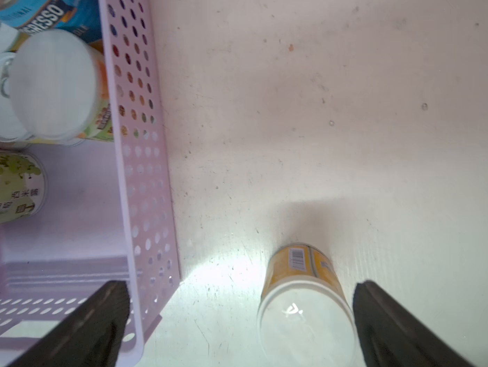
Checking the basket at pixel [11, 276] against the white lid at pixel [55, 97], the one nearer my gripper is the white lid.
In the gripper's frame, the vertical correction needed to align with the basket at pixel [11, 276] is 16.0 cm down.
